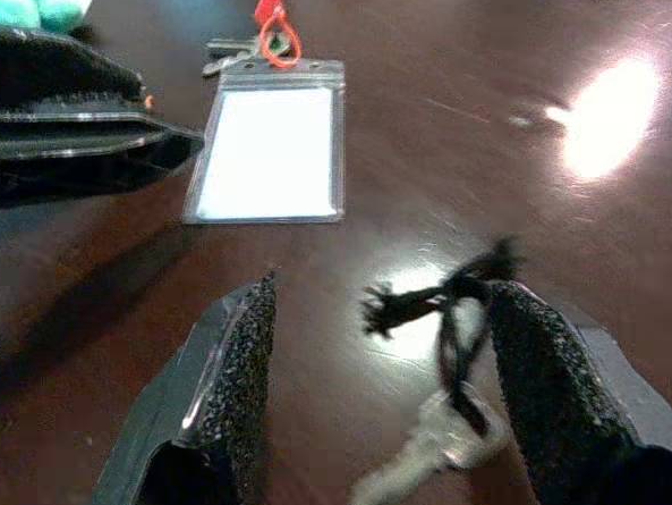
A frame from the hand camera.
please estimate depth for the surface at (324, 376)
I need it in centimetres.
about 13 centimetres
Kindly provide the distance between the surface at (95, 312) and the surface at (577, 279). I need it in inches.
about 6 inches
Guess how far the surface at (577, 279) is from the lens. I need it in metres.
about 0.14 metres
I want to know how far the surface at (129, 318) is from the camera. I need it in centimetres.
about 14 centimetres
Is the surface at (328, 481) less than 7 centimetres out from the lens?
nope
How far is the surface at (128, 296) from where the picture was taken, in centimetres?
about 15 centimetres
